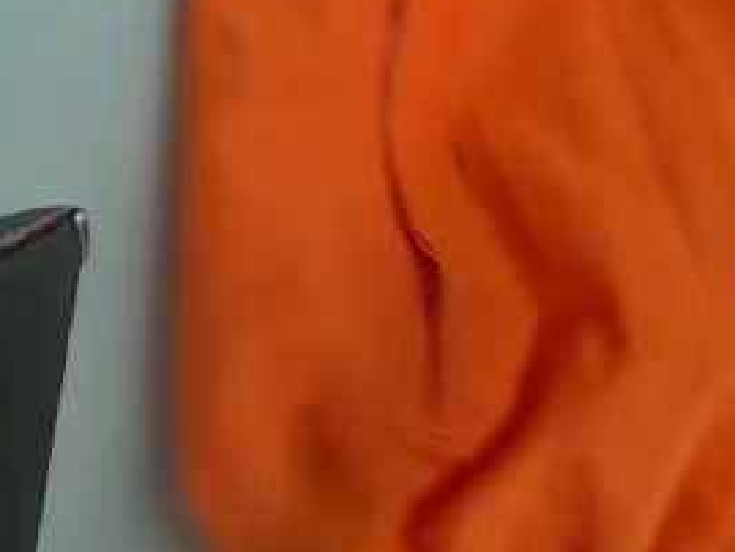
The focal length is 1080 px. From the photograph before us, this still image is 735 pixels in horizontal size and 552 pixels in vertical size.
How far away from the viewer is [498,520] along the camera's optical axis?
14.5cm

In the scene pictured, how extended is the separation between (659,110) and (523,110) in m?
0.02

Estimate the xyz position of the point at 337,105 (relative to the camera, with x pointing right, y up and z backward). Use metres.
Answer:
(-0.004, 0.023, -0.140)

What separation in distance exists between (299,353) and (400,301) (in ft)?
0.05

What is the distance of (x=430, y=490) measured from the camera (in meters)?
0.14

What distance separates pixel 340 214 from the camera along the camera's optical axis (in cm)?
13.9

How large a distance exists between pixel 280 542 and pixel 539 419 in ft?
0.12

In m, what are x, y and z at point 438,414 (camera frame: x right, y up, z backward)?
(0.009, -0.018, -0.143)

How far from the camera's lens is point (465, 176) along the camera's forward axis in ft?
0.48

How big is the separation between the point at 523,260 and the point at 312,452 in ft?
0.12

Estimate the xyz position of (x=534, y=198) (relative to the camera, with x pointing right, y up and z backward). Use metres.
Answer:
(0.023, 0.011, -0.146)

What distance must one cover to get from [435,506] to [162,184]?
5.8 cm

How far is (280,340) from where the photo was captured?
136 mm

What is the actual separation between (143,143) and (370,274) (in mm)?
38

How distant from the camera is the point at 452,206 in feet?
0.47

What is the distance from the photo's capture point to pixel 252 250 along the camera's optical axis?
140mm

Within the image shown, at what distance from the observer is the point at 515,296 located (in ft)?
0.48

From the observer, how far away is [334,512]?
14.1cm
